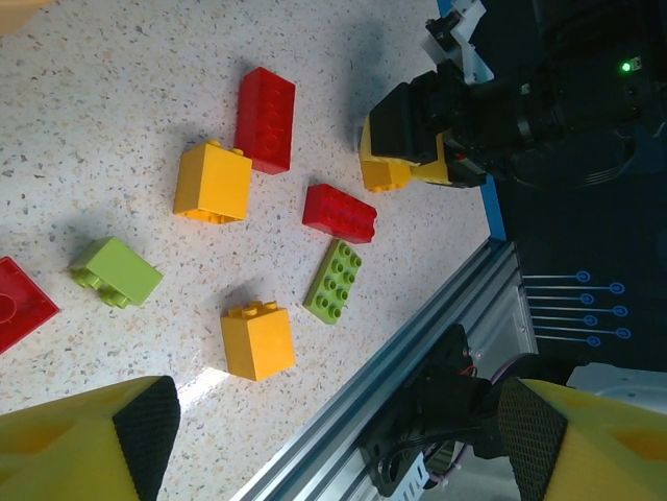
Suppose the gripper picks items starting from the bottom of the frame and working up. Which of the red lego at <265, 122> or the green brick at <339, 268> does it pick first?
the green brick
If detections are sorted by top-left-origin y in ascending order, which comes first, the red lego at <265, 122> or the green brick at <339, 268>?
the red lego
